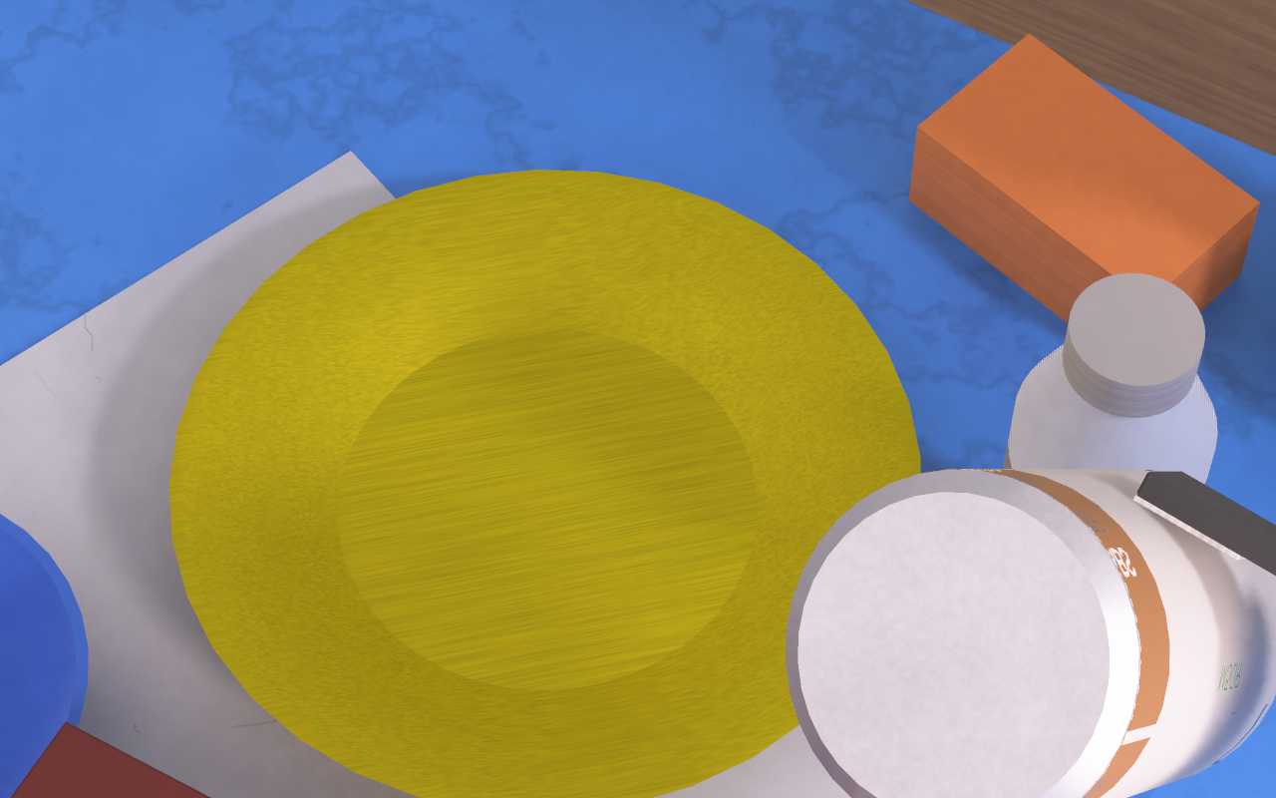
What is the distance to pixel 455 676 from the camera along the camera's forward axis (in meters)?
0.795

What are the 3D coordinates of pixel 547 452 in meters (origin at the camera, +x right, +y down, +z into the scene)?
(-0.023, 0.014, 0.831)

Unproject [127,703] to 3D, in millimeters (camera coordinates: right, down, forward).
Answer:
(-127, 76, 796)

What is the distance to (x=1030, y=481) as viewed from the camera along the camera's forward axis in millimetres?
569

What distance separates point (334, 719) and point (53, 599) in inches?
2.97

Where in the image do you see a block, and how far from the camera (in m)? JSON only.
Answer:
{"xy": [1074, 186], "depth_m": 0.841}

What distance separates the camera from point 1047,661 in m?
0.557

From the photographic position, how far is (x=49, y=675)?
782 millimetres

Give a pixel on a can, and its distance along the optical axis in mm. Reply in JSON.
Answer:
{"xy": [1024, 640], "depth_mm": 559}

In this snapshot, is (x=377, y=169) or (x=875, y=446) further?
(x=377, y=169)

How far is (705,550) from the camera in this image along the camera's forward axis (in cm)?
81.5

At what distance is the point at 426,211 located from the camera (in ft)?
2.805

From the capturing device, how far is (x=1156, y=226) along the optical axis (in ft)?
2.737

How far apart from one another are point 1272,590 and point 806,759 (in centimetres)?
17.1

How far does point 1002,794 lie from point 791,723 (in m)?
0.213

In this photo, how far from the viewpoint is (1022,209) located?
0.839 metres

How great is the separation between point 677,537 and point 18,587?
0.166m

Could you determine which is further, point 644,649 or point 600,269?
point 600,269

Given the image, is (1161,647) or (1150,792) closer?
(1161,647)
